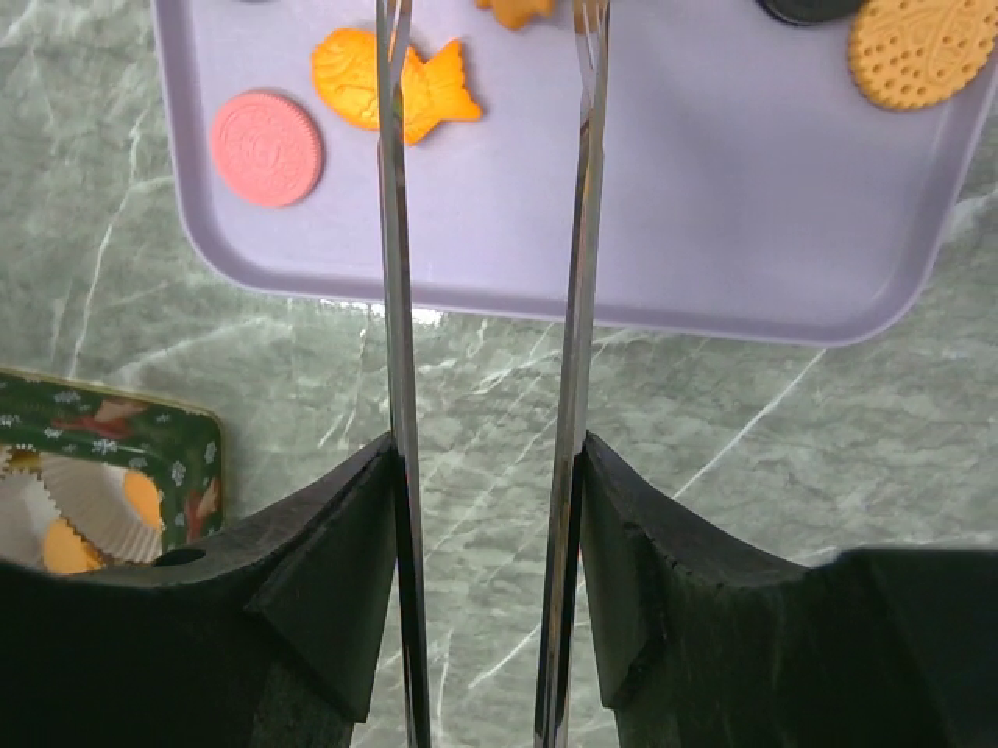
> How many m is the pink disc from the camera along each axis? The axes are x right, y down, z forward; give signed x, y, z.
(-0.098, -0.093, 0.245)
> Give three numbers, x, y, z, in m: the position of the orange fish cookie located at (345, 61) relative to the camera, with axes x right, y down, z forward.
(-0.060, -0.113, 0.222)
